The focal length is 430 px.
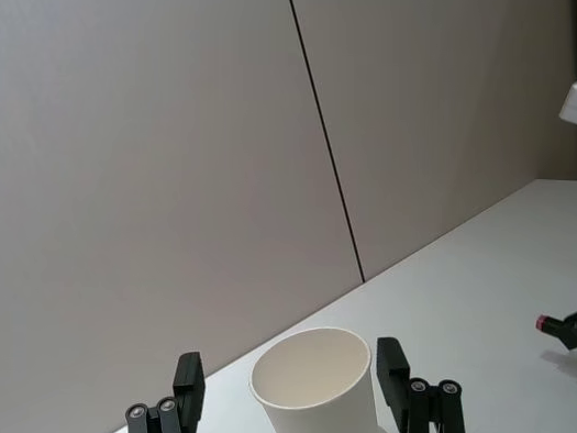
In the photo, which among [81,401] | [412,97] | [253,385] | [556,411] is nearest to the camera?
[253,385]

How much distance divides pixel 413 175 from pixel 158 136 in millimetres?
377

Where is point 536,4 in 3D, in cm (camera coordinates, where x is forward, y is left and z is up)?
(69.8, -39.5, 33.7)

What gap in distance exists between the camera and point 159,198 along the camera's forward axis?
46.8 cm

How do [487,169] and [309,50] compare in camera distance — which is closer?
[309,50]

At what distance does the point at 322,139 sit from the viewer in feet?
1.85

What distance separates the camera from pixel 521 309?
0.48 m

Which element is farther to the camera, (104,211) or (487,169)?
(487,169)

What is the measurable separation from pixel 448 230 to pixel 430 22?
1.032 ft

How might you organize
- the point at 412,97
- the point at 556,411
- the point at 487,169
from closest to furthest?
the point at 556,411
the point at 412,97
the point at 487,169

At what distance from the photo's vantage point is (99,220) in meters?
0.44

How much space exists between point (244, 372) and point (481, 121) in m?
0.52

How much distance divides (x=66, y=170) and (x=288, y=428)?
0.32 meters

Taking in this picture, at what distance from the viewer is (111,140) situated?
434 mm

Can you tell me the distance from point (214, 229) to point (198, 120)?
0.13 meters

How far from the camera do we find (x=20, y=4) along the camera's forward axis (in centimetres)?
37.7

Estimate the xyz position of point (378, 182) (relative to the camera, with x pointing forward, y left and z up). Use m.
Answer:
(0.620, -0.127, 0.048)

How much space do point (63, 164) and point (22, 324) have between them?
0.16m

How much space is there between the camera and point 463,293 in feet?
1.76

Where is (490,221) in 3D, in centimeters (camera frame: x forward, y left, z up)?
(69.7, -32.1, -0.8)

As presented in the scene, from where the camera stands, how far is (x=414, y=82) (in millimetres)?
620

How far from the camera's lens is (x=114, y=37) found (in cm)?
42.2

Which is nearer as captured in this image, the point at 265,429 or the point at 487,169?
the point at 265,429
